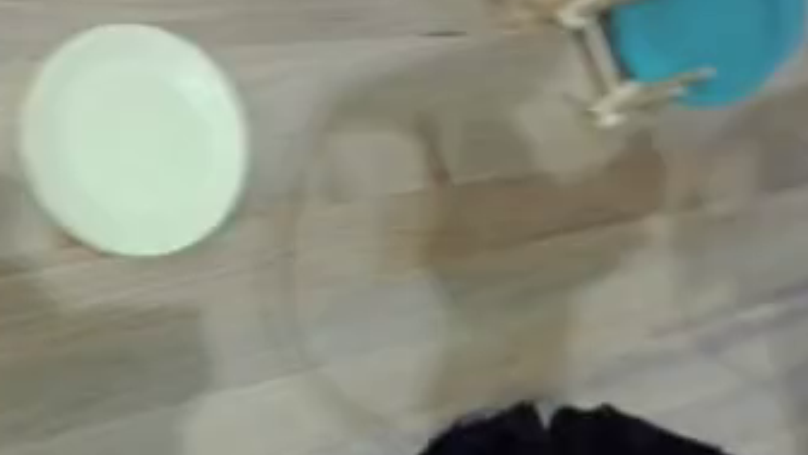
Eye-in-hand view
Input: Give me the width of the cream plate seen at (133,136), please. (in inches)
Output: ~4.6 in
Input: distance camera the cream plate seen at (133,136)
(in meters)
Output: ~0.446 m
